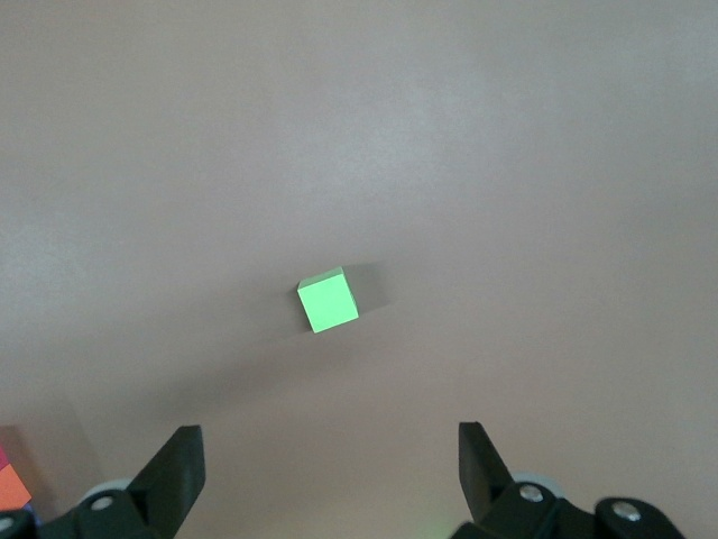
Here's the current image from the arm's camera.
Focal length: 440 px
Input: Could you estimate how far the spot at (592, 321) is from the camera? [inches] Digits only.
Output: 24.8
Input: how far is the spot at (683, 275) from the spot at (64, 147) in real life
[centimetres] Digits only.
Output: 86.8
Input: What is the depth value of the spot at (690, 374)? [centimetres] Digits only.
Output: 65.3
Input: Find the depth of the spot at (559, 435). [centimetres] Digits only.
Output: 65.6
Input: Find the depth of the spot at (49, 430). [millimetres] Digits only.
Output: 607
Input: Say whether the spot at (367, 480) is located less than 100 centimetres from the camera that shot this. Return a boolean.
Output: True
